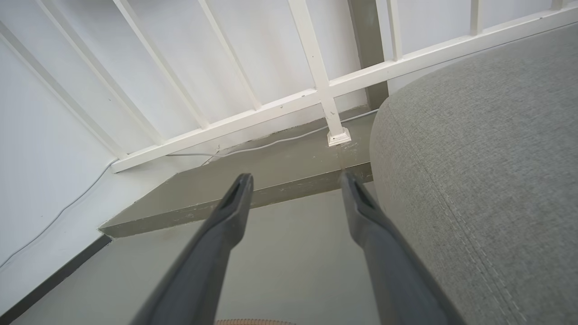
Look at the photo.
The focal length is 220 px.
<question>Say the depth of the raised floor step located at 271,181. A rough figure will do. Tell me briefly.</question>
<answer>The camera is 679 mm from the raised floor step located at 271,181.</answer>
<question>Say the depth of the white railing located at 315,67. A rough figure will do. Tell me briefly.</question>
<answer>The camera is 573 mm from the white railing located at 315,67.</answer>
<question>Say the depth of point 174,274. A rough figure will do. Tell me briefly.</question>
<answer>The camera is 61 mm from point 174,274.</answer>
<question>Say the depth of point 405,119. A rough figure will do. Tell me briefly.</question>
<answer>The camera is 264 mm from point 405,119.</answer>
<question>Say the depth of point 129,258. A rough figure will do. Tell me briefly.</question>
<answer>The camera is 773 mm from point 129,258.</answer>
<question>Say the depth of point 444,280. A rough figure will do. Tell me briefly.</question>
<answer>The camera is 157 mm from point 444,280.</answer>
